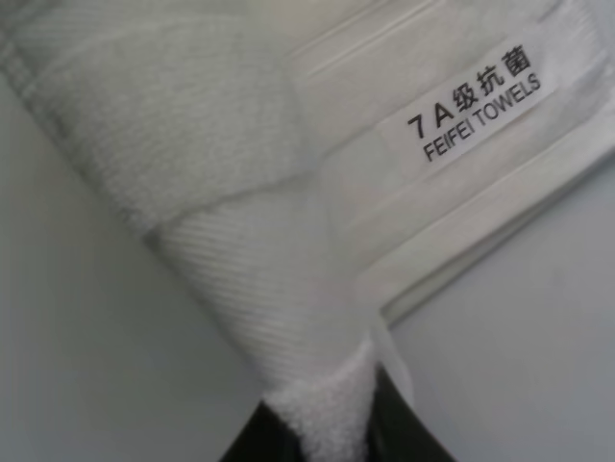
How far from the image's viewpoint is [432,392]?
26.5cm

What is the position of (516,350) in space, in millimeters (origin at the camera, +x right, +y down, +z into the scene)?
(97, 53, 268)

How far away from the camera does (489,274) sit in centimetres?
26.3

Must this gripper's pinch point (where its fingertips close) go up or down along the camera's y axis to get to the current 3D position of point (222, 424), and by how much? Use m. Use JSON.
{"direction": "down", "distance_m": 0.049}

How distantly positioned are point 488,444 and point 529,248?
0.093 m

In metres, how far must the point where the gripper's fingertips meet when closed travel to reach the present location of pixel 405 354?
0.147

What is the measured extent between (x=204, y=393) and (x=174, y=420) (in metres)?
0.016

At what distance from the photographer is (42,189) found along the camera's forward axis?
8.87 inches

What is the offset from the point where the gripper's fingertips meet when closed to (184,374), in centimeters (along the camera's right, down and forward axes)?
(-5.4, 2.7, 11.9)

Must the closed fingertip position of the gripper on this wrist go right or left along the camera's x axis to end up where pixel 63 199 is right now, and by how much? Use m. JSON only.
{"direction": "left", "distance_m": 0.098}

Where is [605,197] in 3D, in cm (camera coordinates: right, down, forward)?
(13.9, -1.7, 27.0)

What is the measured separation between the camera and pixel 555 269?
10.55 inches

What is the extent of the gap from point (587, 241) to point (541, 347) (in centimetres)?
5.4

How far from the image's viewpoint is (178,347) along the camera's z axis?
0.781 ft

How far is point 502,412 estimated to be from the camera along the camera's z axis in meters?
0.272

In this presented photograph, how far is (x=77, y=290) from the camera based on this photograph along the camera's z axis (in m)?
0.231

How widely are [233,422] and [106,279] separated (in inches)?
3.11

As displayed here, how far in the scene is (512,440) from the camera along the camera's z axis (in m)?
0.270

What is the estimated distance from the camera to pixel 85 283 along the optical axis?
0.231 metres

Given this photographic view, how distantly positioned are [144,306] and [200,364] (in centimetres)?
3.3

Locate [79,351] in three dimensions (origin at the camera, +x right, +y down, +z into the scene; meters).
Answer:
(-0.091, 0.047, 0.234)

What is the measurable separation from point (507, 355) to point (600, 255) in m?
0.064
